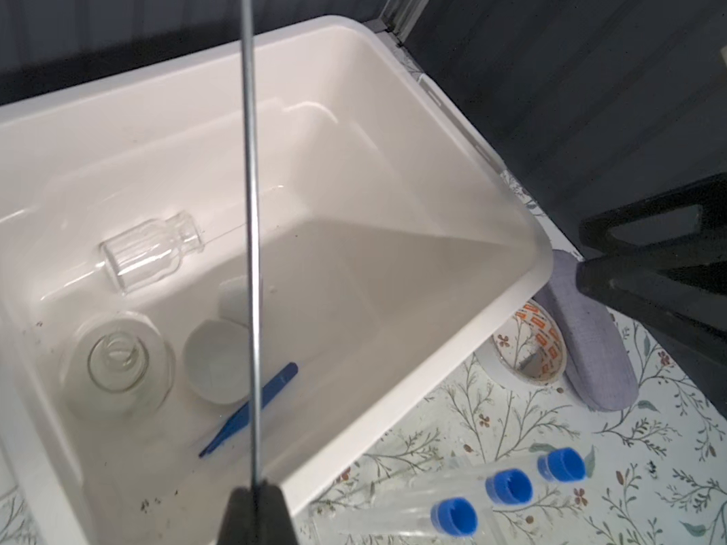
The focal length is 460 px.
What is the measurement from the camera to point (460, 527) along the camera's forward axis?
0.240 m

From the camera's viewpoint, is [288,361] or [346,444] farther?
[288,361]

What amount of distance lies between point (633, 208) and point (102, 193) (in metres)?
0.347

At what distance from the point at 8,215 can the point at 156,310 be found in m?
0.144

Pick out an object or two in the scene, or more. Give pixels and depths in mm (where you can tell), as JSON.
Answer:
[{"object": "white bin", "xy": [95, 104], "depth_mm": 232}, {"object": "thin rod", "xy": [250, 126]}]

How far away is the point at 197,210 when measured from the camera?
0.405 meters

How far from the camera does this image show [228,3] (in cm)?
47.7

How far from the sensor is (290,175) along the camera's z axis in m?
0.463

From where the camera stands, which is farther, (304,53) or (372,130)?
(372,130)

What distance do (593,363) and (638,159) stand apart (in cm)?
24.7

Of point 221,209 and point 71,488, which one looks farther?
point 221,209

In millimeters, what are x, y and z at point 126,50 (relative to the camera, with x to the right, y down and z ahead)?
(-245, -217, 426)

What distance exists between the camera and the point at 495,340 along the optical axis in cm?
51.7

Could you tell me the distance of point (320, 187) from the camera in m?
0.448

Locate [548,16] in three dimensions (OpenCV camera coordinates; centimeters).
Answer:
(21.3, -29.0, 60.9)

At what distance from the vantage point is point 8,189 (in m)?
0.225

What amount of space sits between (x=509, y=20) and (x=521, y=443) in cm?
48.1

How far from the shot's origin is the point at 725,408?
684mm
